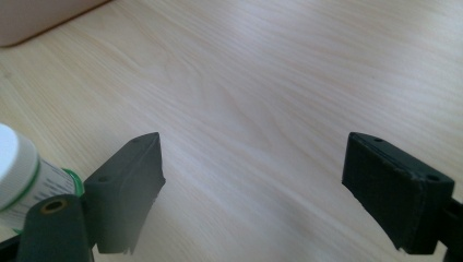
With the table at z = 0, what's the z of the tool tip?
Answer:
The drop is 4.5 centimetres.
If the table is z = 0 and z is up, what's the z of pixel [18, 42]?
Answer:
It's 0.0 centimetres up.
